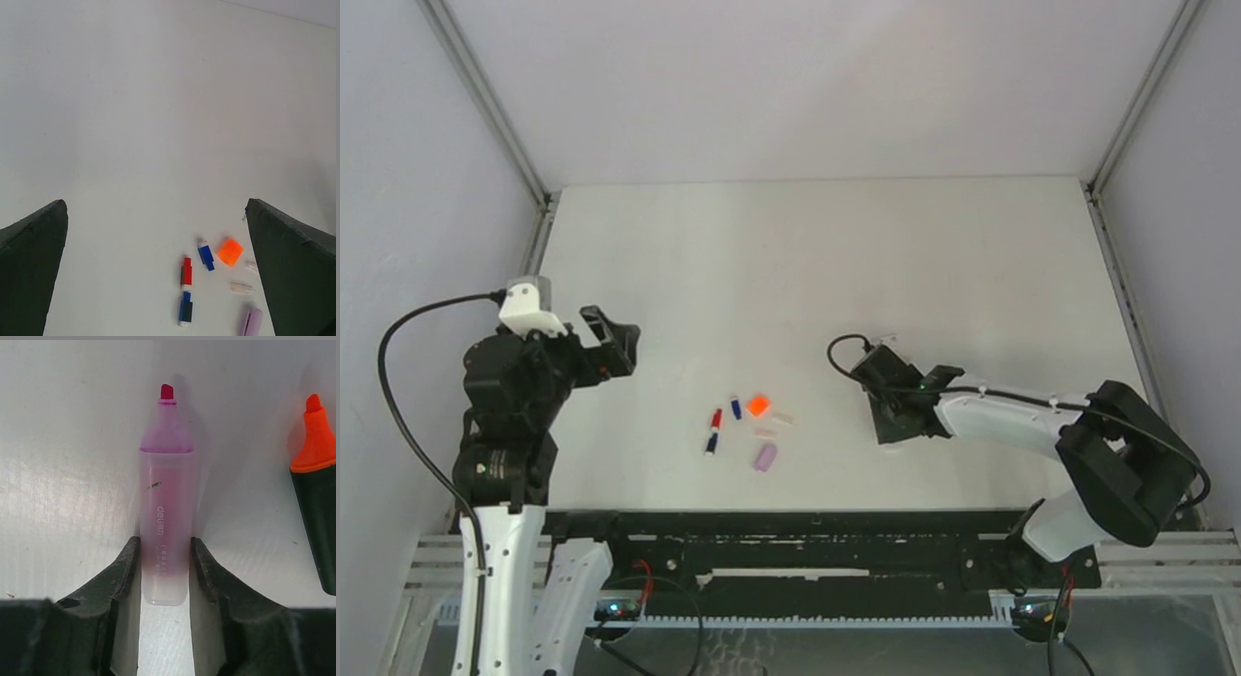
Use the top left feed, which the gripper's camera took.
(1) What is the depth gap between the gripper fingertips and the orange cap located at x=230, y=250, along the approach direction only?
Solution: Something like 9.9 cm.
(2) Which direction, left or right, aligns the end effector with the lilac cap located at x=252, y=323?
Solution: My answer: right.
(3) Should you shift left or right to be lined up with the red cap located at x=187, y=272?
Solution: Pretty sure it's right.
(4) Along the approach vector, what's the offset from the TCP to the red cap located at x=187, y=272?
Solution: That'd be 6.5 cm.
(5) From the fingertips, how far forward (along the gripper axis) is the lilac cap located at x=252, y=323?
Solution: About 1.3 cm, forward only.
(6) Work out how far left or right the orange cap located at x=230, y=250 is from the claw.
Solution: Looks like 10.0 cm right.
